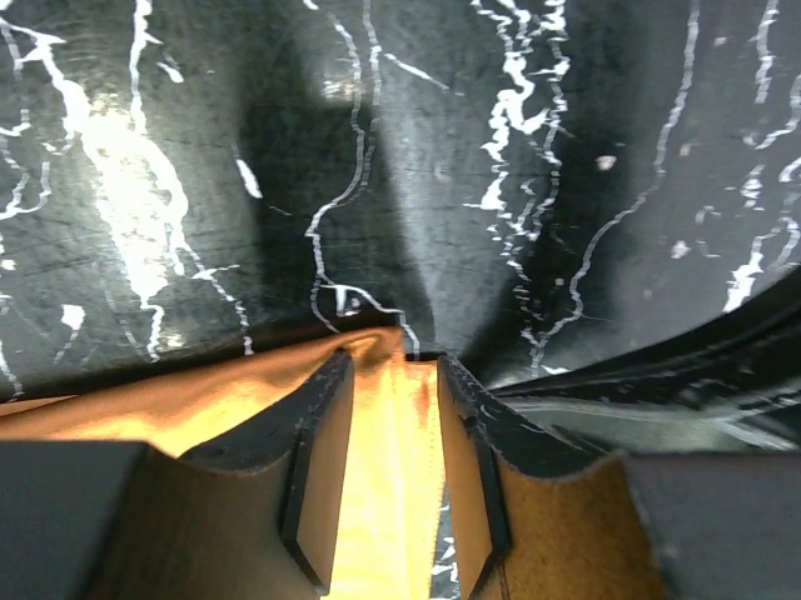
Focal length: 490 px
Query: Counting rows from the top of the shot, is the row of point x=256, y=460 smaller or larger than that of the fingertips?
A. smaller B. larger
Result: B
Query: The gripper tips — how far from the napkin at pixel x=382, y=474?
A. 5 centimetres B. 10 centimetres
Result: A
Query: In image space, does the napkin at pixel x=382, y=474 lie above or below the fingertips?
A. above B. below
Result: B
